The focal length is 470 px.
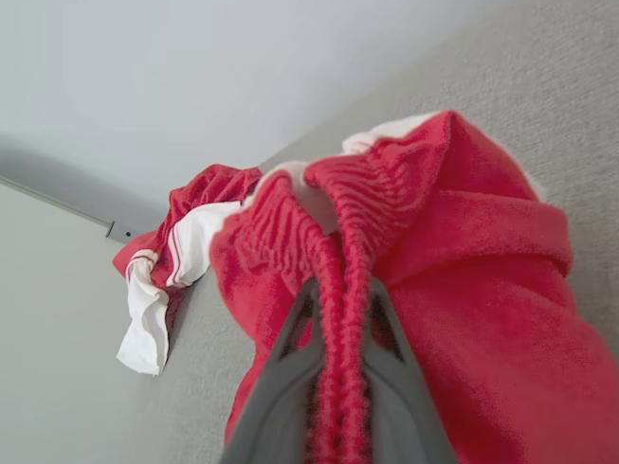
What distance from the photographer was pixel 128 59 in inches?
27.21

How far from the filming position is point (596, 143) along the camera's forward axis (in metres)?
0.195

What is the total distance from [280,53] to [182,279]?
32.5 cm

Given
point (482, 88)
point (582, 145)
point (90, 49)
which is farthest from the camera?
point (90, 49)

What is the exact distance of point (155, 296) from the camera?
0.462 meters

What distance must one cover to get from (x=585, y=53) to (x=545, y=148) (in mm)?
56

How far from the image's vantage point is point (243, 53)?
2.059ft

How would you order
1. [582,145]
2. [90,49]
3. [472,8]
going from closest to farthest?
[582,145] → [472,8] → [90,49]

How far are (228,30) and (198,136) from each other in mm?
229

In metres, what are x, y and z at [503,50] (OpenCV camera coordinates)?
(0.122, -0.114, 0.282)

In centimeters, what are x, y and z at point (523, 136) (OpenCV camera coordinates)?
(11.1, -4.9, 23.3)

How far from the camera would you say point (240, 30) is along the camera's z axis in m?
0.604

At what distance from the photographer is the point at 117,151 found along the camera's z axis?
88.0 cm

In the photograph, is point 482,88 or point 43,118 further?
point 43,118

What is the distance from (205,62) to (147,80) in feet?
0.383

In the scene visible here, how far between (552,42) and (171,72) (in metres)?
0.566

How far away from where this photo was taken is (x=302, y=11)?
56.6cm

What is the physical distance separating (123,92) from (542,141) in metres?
0.691

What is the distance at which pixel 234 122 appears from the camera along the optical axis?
0.746m

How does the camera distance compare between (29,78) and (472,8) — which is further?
(29,78)

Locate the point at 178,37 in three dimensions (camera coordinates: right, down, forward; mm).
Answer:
(-175, -261, 633)

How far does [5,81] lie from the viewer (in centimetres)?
78.0

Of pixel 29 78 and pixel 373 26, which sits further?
pixel 29 78
